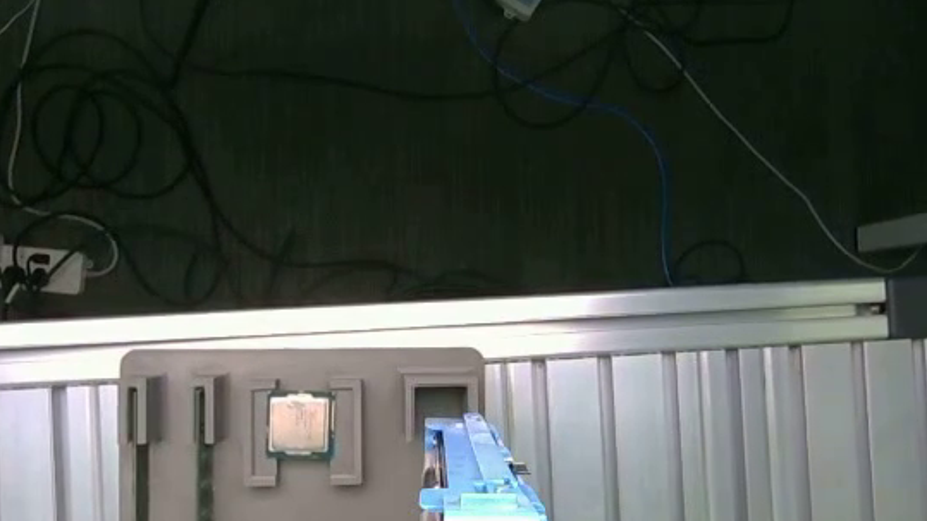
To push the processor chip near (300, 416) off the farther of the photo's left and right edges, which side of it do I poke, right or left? left
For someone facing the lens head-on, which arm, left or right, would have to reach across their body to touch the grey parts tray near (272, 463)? left
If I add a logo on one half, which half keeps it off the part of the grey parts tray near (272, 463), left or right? right
